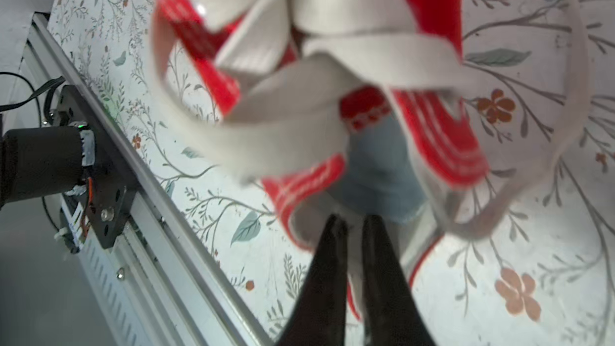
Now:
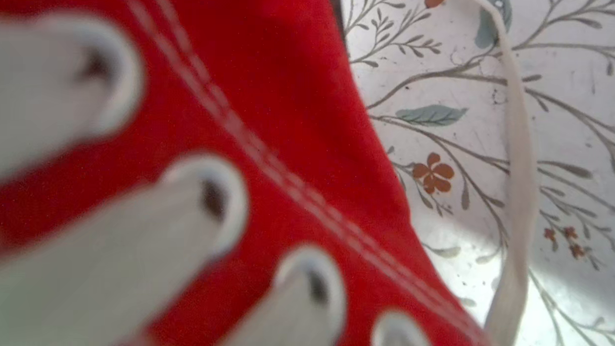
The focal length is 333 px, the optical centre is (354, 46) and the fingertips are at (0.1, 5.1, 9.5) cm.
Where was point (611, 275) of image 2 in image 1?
out of view
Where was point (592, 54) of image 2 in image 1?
out of view
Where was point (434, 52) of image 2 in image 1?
[504, 4]
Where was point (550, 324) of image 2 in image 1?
[596, 236]
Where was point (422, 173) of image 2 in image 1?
[486, 106]
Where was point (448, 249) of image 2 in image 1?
[505, 170]
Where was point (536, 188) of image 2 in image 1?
[589, 117]
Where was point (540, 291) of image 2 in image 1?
[588, 206]
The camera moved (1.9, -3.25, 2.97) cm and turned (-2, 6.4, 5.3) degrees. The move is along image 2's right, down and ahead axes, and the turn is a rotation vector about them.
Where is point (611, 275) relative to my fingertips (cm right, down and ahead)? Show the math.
Match in image 1: out of view, so can't triangulate
Depth by eye ≈ 10.8 cm
Right of the camera ≈ 8.4 cm
Down from the camera ≈ 7.0 cm
Offset = (right, down, depth) − fingertips = (8.4, 7.0, 10.8) − (0.1, 5.1, 9.5) = (8.3, 1.9, 1.3) cm
Between the fingers? no
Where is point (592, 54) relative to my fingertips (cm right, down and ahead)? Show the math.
Match in image 1: out of view, so can't triangulate
Depth by eye ≈ 11.3 cm
Right of the camera = (x − centre x) × depth ÷ focal length = (592 − 354) × 11.3 ÷ 333 = 8.1 cm
Down from the camera = (y − centre y) × depth ÷ focal length = (54 − 46) × 11.3 ÷ 333 = 0.3 cm
Offset = (right, down, depth) − fingertips = (8.1, 0.3, 11.3) − (0.1, 5.1, 9.5) = (8.0, -4.8, 1.8) cm
Between the fingers? no
